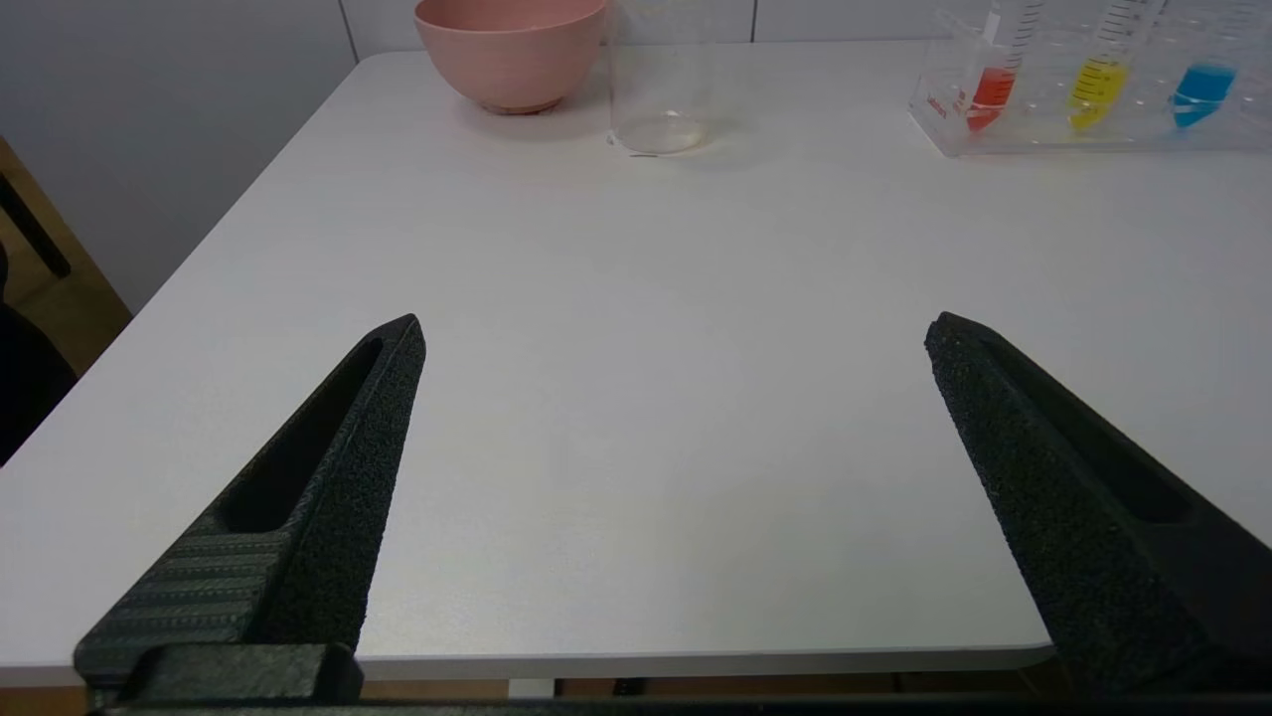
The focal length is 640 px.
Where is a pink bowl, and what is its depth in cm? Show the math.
Location: (514, 48)
Edge pixels: (430, 57), (596, 57)
Apparent size = 596 - 430 = 166 px
True size ≈ 12.6 cm
Distance from the camera = focal length · true size / apparent size = 640 · 12.6 / 166 = 48.6 cm
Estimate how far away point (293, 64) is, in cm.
65.6
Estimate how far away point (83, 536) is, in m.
0.250
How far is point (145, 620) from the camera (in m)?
0.063
